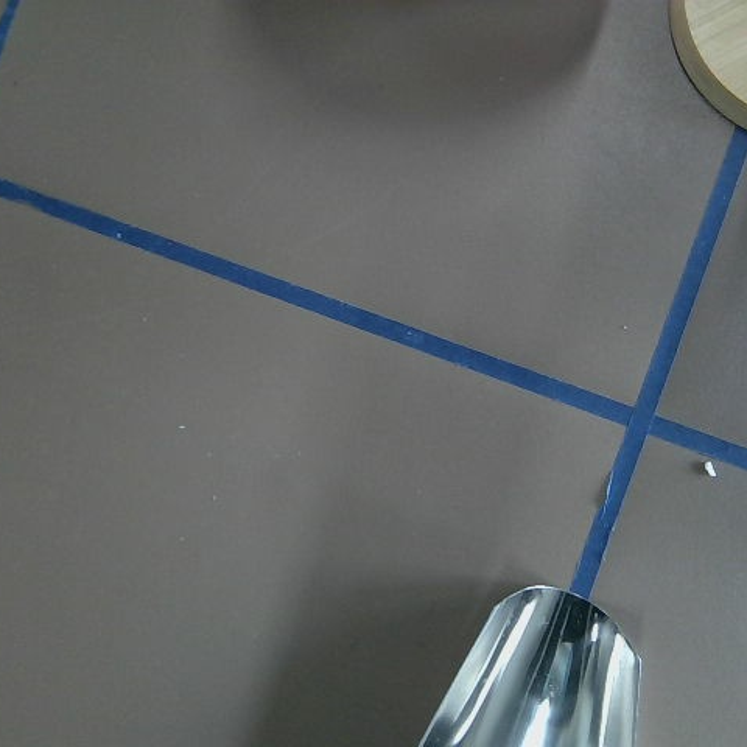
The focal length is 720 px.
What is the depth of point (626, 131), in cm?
37.1
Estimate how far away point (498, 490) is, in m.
0.353
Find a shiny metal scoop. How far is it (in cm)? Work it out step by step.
Position in the image: (548, 677)
Edges: (462, 666), (640, 666)
Size in the image = 640 - 462 = 178 px
Actual size ~ 8.3 cm
Depth = focal length * actual size / size in the image = 720 * 8.3 / 178 = 33.6 cm
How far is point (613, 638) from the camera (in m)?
0.332
